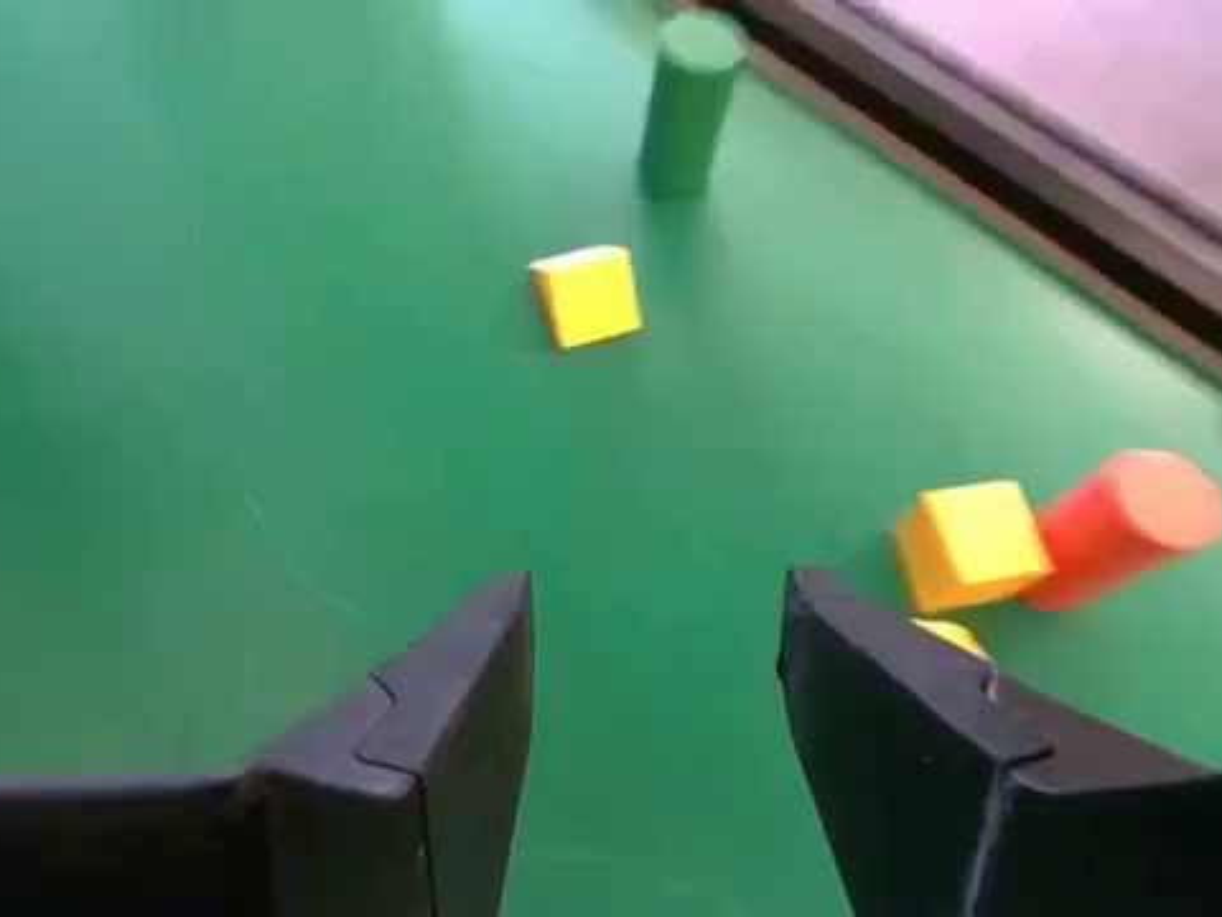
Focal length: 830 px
Q: In the camera view, does sliding the yellow block located at column 586, row 294 toward the red cylinder located at column 1126, row 518 mean moving it right or left?
A: right
Q: Which side of the yellow block located at column 586, row 294 would I tap, right or left as seen in the image, to move it closer to the red cylinder located at column 1126, row 518?
A: left
